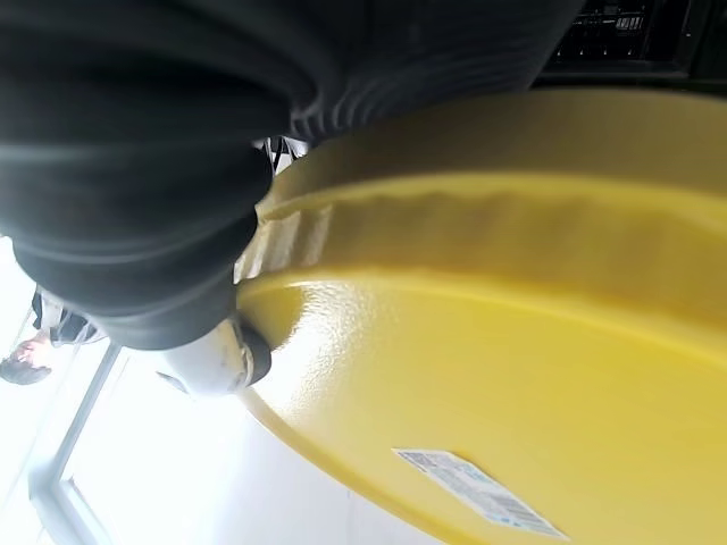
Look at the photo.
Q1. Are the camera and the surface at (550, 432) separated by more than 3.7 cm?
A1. Yes.

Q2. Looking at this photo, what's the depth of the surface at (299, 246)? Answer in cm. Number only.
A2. 7.3

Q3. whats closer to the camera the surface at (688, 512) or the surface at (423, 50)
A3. surface at (423, 50)

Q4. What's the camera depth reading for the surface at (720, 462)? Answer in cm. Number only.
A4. 7.3

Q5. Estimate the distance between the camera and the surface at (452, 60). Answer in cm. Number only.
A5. 7.2

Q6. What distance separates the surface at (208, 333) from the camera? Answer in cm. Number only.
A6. 7.7

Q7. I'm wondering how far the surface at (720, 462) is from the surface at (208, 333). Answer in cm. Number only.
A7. 11.1

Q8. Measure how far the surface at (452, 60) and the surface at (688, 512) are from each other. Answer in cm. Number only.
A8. 12.9

